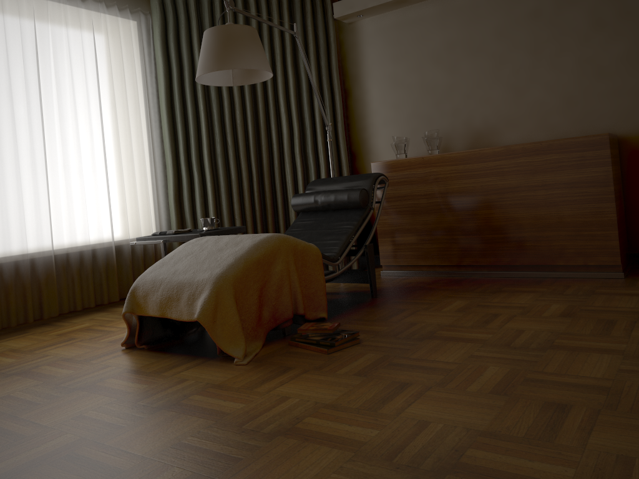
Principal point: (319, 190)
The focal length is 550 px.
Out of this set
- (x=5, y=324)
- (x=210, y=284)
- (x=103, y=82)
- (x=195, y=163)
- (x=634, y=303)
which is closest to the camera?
(x=210, y=284)

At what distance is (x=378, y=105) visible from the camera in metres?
4.76

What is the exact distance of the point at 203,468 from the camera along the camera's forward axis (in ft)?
4.78

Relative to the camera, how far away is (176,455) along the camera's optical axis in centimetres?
155

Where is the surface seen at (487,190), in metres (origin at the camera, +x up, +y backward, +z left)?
(0.00, -3.82, -1.16)

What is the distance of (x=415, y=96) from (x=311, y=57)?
95cm

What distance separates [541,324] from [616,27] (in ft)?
7.51

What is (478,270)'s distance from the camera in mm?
3904

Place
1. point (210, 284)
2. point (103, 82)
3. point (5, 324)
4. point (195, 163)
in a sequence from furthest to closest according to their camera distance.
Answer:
point (195, 163), point (103, 82), point (5, 324), point (210, 284)

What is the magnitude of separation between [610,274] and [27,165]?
380 cm

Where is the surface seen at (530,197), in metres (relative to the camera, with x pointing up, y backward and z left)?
(-0.05, -3.65, -1.40)

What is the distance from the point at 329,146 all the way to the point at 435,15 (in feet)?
4.54

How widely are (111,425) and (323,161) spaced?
312 cm

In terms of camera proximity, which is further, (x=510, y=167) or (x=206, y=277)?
(x=510, y=167)

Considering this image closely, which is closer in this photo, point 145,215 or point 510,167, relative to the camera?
point 510,167

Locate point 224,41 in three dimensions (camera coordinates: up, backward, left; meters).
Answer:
(0.82, -3.04, 0.52)

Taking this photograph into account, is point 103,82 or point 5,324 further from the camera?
point 103,82

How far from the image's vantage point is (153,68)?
4528mm

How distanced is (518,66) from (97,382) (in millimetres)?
3448

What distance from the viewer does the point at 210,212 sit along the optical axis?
14.7 feet

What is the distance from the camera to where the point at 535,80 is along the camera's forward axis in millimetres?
4015

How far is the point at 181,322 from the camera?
291 cm

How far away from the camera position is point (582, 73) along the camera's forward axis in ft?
12.6
